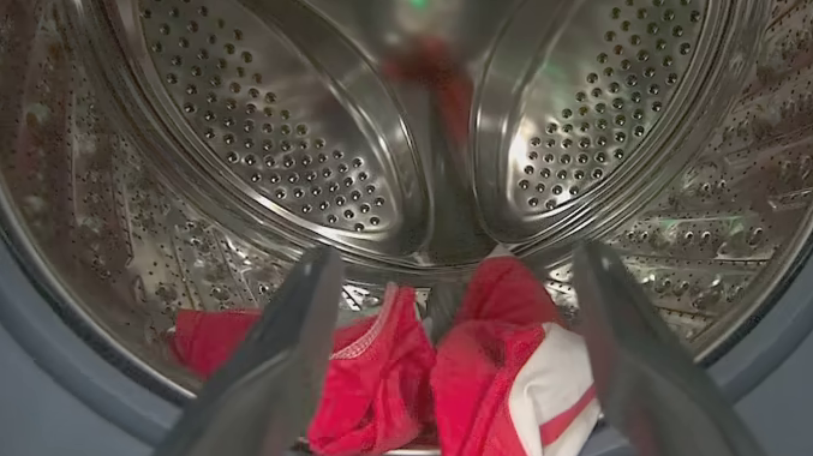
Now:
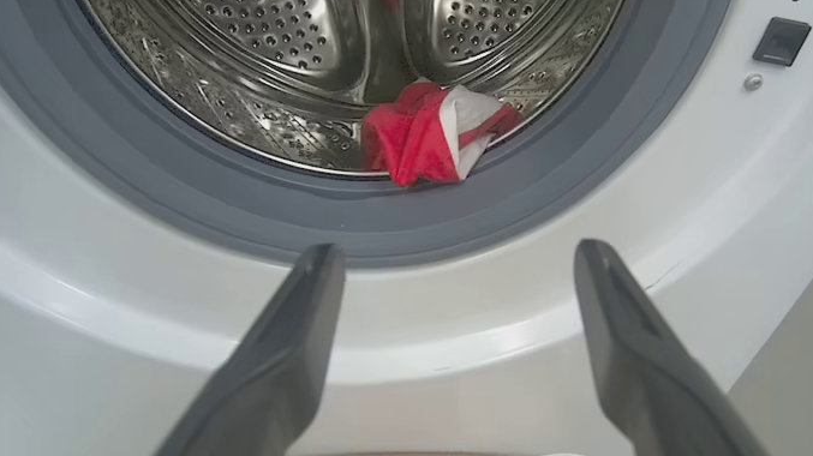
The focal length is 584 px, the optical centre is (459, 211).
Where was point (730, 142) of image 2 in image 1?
out of view
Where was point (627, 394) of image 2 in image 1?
on the gripper
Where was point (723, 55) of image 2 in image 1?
out of view
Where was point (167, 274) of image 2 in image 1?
out of view
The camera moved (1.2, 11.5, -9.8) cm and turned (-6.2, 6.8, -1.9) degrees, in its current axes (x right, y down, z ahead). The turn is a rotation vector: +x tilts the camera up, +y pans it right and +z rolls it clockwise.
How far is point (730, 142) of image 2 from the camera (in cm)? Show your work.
In image 1: out of view, so can't triangulate
Estimated depth ≈ 31.8 cm
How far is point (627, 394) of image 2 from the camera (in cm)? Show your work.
In image 1: it moves with the camera, so can't triangulate
Estimated depth ≈ 7.8 cm
